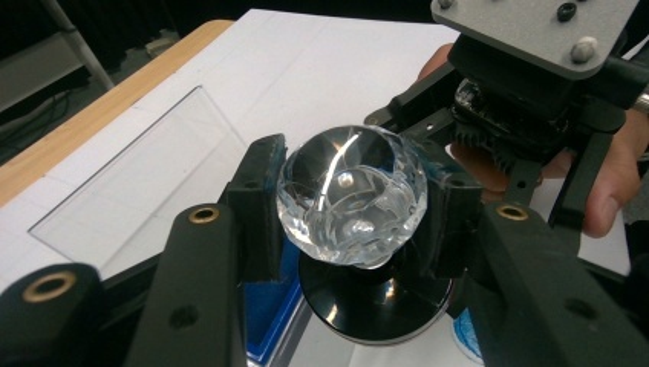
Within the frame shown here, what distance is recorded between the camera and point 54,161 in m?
0.37

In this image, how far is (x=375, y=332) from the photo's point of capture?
0.328 feet

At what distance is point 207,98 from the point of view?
9.68 inches

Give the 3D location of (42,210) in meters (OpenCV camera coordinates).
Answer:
(-0.259, 0.024, 0.301)

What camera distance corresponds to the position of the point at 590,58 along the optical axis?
88mm

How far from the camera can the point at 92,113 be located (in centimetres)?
43.2

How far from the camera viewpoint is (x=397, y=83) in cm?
38.0

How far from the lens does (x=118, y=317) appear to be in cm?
6.3

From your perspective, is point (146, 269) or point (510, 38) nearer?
point (146, 269)

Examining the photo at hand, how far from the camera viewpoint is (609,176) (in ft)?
0.44

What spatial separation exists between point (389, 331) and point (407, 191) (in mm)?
45

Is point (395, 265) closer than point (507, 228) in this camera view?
No

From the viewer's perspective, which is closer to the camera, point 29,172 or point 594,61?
point 594,61

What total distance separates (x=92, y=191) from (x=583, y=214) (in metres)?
0.24

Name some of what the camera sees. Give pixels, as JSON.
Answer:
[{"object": "stamp", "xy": [352, 193]}]

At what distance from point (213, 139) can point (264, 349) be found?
15.2cm

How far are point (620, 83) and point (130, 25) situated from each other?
225.4 cm

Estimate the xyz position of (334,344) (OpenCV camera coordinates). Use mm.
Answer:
(6, 98, 202)
